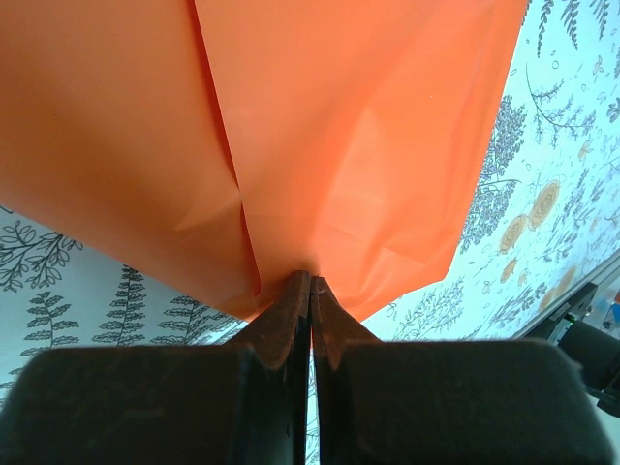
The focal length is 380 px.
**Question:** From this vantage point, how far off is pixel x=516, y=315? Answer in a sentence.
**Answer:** It's roughly 13.8 inches from the lens.

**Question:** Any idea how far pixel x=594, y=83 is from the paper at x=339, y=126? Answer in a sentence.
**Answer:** It comes to 8.6 inches.

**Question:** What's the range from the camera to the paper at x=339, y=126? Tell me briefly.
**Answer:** Looks like 5.2 inches.

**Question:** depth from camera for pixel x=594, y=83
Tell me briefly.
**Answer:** About 9.7 inches.

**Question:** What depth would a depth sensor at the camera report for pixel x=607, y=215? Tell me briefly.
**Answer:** About 15.9 inches.

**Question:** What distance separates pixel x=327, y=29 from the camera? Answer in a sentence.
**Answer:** It's 4.5 inches away.

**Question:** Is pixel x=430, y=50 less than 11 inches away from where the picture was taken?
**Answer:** Yep.

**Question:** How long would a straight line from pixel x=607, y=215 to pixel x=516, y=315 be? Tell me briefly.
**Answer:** roughly 6.7 inches

